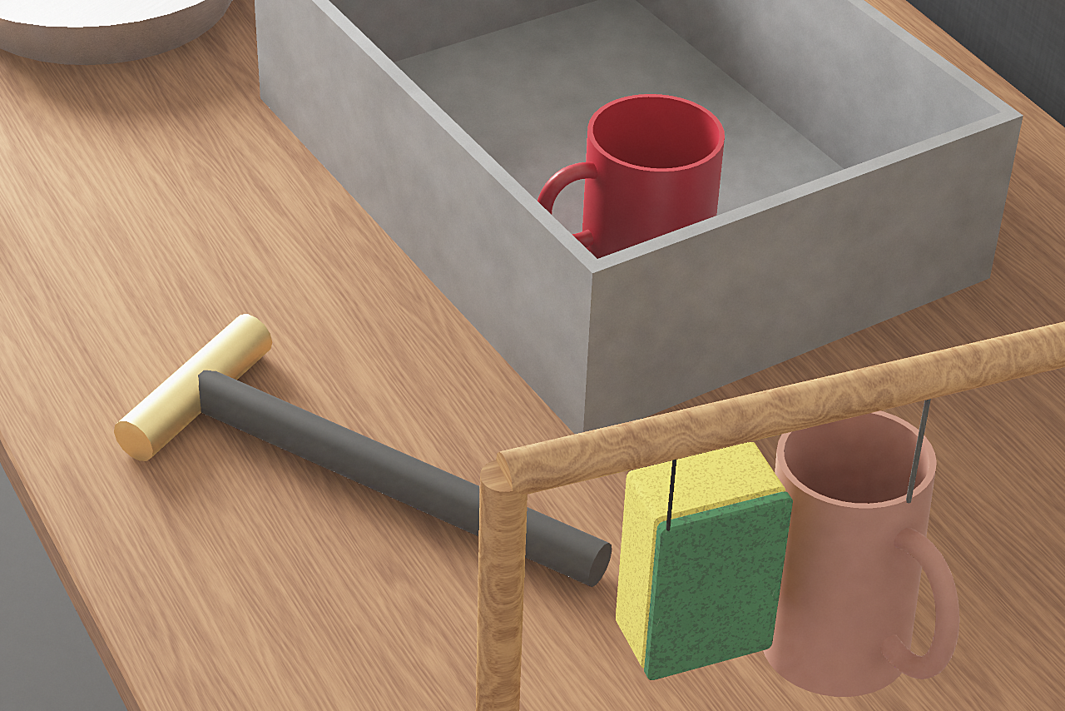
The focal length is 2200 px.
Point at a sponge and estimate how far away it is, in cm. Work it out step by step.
Pixel: (702, 559)
Edge pixels: (621, 554), (783, 567)
Size in pixels = √((783 − 621)² + (567 − 554)²) = 163 px
Actual size ≈ 6.7 cm
Depth = focal length × actual size ÷ size in pixels = 2200 × 6.7 ÷ 163 = 90.4 cm
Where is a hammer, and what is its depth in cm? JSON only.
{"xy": [331, 447], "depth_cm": 119.3}
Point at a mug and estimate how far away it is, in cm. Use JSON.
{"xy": [641, 192], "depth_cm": 129.0}
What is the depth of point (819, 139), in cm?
145.4
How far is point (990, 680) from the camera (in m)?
1.11
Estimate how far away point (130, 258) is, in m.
1.35
